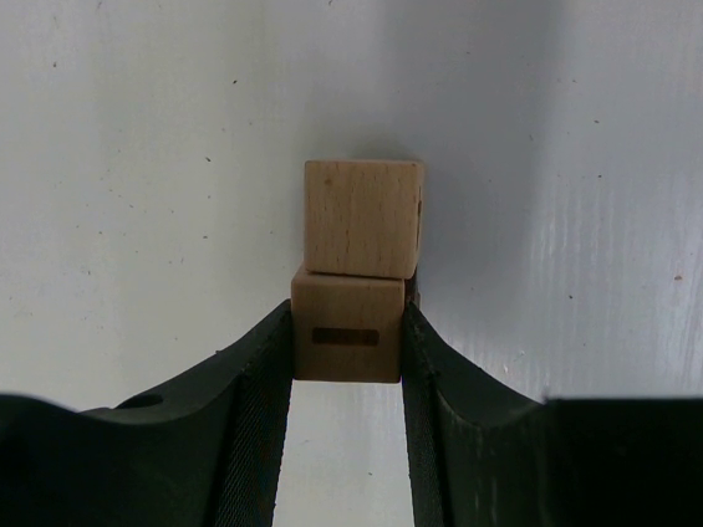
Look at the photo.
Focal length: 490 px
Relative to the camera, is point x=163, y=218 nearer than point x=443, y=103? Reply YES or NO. NO.
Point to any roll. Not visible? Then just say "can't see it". can't see it
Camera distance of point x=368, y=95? 17.6 centimetres.
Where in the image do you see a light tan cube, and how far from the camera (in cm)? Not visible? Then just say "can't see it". x=346, y=341, 13.4 centimetres
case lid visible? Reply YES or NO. NO.
